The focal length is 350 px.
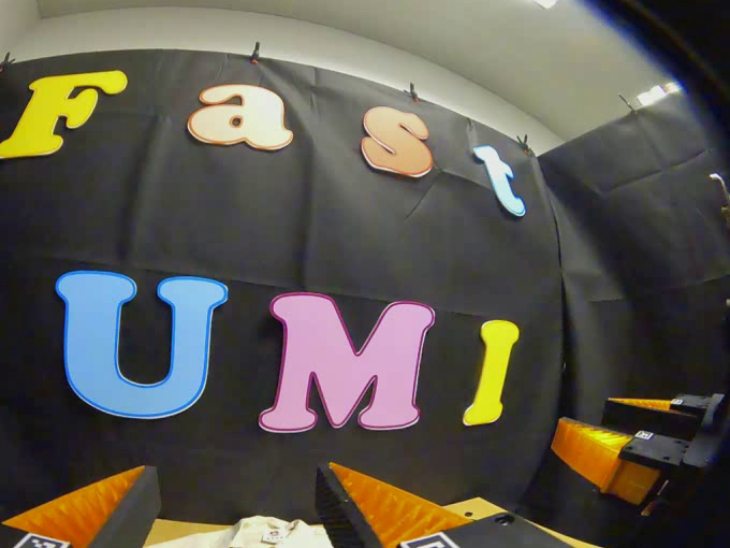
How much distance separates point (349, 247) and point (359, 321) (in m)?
0.173

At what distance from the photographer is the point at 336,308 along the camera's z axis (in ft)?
2.228

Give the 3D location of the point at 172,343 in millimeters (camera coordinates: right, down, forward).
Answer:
(-342, 141, 533)

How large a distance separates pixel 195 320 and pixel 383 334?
380mm

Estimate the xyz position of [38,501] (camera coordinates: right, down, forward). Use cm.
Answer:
(-67.4, 59.4, 32.9)

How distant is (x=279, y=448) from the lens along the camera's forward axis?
0.598 meters

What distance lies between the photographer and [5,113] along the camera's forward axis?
39.8 centimetres

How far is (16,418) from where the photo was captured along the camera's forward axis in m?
0.357

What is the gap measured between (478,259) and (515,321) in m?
0.234

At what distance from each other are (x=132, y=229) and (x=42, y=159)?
0.312 m

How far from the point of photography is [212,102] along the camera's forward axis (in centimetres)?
64.4

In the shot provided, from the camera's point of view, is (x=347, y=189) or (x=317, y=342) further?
(x=347, y=189)

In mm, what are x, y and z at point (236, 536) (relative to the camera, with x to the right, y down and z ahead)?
(-207, 629, 487)

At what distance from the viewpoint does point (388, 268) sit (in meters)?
0.748

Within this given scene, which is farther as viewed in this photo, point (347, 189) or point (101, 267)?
point (347, 189)

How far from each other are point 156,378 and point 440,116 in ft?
3.554

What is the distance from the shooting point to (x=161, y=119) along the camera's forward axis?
0.583 metres

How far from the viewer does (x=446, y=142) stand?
91.6 centimetres

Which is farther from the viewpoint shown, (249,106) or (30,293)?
(249,106)

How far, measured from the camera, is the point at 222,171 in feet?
2.053

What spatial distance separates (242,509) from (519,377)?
2.729 ft
